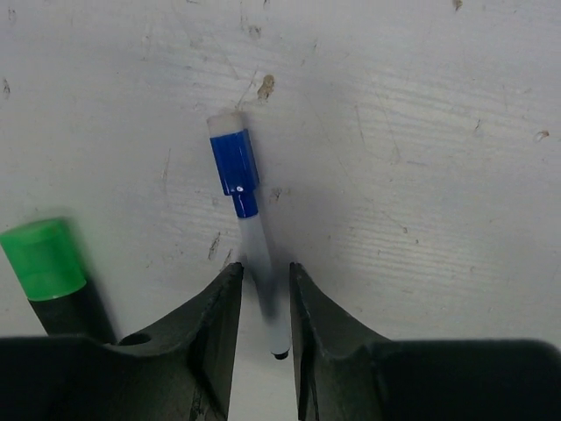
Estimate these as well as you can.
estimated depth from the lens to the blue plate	not in view
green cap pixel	(x=43, y=258)
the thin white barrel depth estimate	146 mm
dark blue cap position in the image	(x=234, y=163)
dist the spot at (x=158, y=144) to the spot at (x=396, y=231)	104 mm
